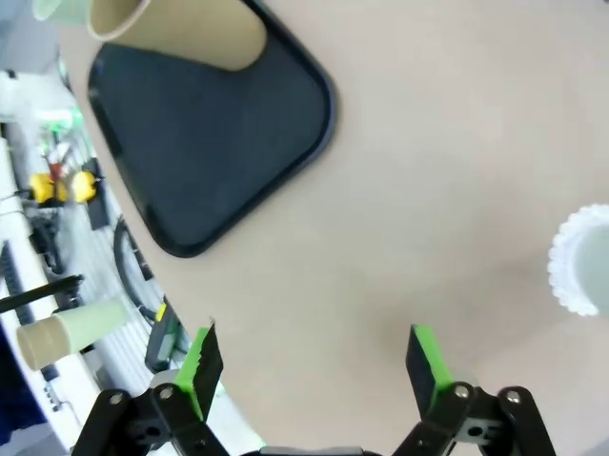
distance camera to the spot at (294, 131)	0.308 m
the spot at (544, 268) distance from lens	0.242 m
distance camera to the spot at (34, 77)	0.534 m
the spot at (294, 131) distance from the spot at (105, 202)	0.524 m
depth to the spot at (413, 246)	0.285 m
the spot at (105, 202) depth from viewpoint	0.637 m
